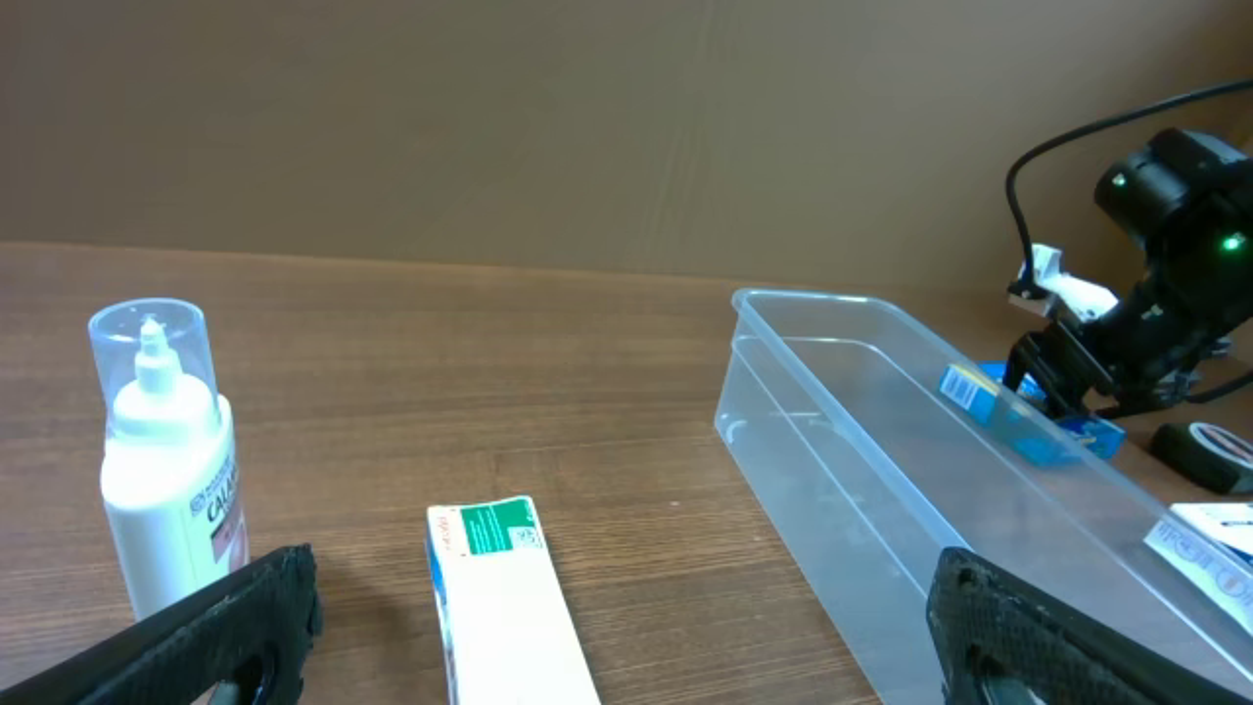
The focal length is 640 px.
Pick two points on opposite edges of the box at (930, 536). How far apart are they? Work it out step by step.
Actual size ≈ 15.7 cm
Edge pixels: (825, 607), (1074, 440)
Size in pixels = √((1074 - 825)² + (607 - 440)²) = 300 px
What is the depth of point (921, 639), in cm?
26.7
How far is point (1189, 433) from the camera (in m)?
0.524
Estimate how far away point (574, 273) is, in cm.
63.5
